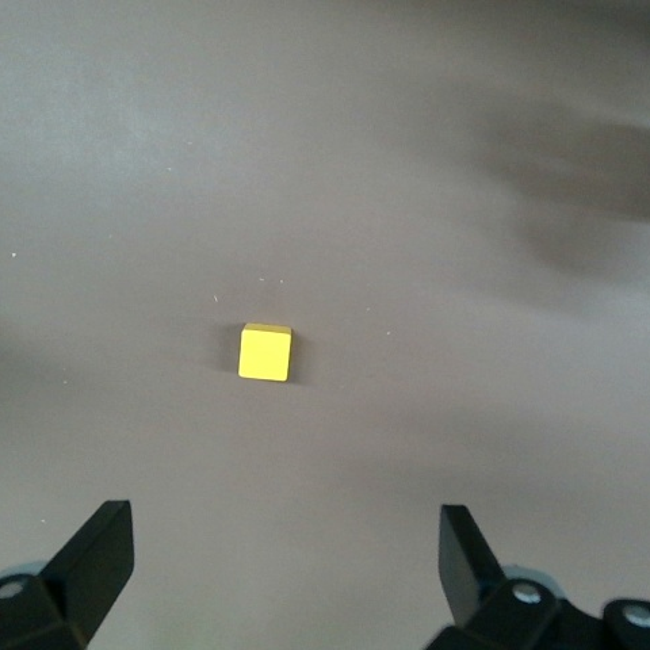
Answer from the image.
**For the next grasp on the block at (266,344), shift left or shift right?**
left

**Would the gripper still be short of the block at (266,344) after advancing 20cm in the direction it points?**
yes

